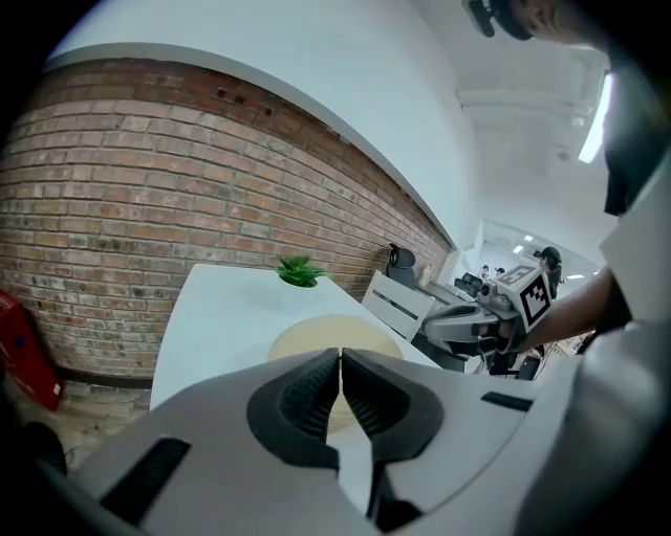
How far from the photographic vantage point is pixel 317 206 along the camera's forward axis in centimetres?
71.6

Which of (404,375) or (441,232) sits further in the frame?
(441,232)

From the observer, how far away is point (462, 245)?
2258mm

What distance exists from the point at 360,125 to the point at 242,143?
0.48m

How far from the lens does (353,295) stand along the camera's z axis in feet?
3.73

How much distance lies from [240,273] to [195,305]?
0.803 feet

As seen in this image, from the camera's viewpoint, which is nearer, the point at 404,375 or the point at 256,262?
the point at 404,375

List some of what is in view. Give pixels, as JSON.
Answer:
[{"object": "round beige placemat", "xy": [314, 338]}]

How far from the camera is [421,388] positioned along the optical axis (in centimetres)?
5.1

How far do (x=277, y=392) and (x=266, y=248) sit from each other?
26.25 inches

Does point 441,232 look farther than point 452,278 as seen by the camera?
No

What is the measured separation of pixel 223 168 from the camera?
42.8 centimetres

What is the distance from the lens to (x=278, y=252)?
683 millimetres

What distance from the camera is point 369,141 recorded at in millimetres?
591

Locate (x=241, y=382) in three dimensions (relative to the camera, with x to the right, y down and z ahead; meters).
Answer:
(-0.048, 0.056, 0.061)

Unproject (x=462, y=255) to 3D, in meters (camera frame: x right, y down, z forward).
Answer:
(2.193, -0.238, 2.362)

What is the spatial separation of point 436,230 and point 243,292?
6.581ft

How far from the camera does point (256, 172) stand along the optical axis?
0.50m
